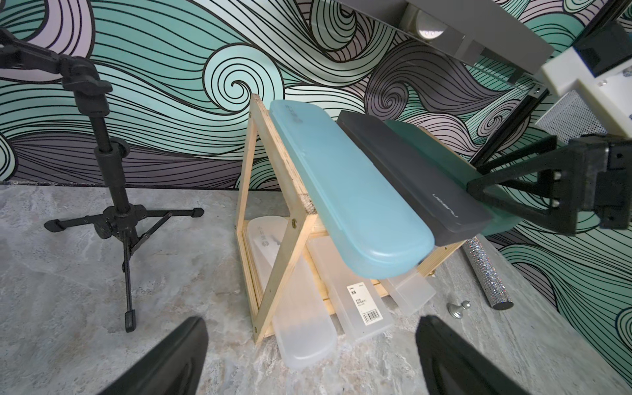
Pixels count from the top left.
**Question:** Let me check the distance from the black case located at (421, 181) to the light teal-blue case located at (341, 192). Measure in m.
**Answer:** 0.107 m

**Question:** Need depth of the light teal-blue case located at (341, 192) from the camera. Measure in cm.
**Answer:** 17.4 cm

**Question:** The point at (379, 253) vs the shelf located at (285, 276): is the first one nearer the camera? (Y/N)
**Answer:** Y

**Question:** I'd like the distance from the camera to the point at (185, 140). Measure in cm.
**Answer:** 40.4 cm

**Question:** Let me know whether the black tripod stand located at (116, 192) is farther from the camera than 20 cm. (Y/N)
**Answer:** Y

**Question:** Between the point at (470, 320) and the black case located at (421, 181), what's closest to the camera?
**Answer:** the black case located at (421, 181)

